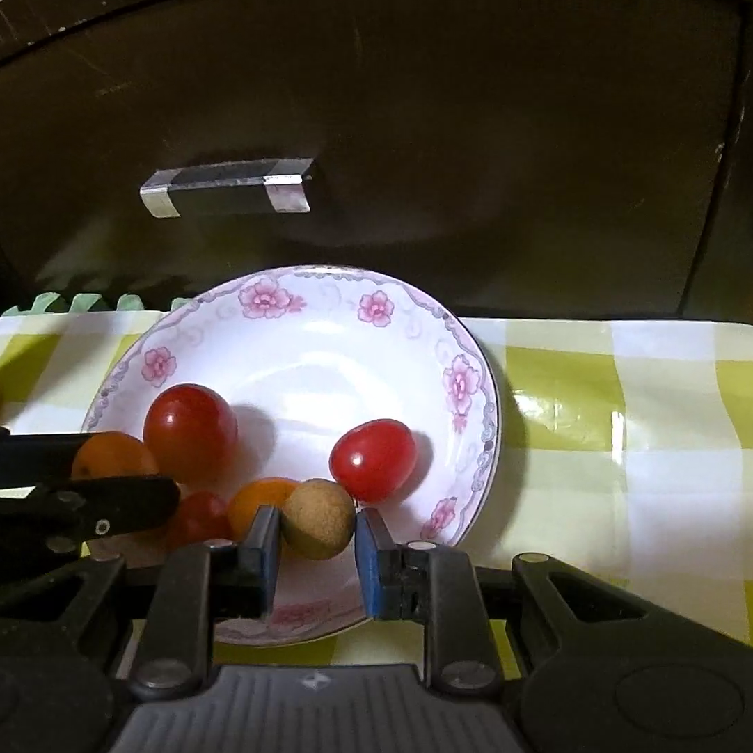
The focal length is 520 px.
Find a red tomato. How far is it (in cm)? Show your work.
Pixel: (374, 458)
Opposite edges: (348, 431), (403, 484)
Apparent size = sqrt((403 - 348)**2 + (484 - 431)**2) = 76 px
Physical size ~ 3.0 cm
Distance from the camera = focal length * physical size / apparent size = 520 * 3.0 / 76 = 20.5 cm
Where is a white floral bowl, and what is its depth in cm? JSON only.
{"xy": [312, 351], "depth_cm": 26.3}
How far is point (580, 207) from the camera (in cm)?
19.6
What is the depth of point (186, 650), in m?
0.062
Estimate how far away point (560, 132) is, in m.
0.173
